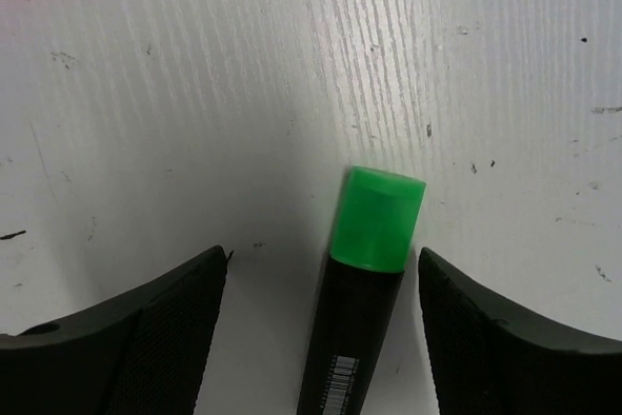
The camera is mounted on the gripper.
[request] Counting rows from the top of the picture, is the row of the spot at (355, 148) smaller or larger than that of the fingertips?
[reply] The row number is smaller for the spot at (355, 148).
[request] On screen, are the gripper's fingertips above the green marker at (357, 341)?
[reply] Yes.
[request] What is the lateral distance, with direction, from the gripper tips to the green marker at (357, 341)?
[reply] My estimate is 0.5 inches to the right.
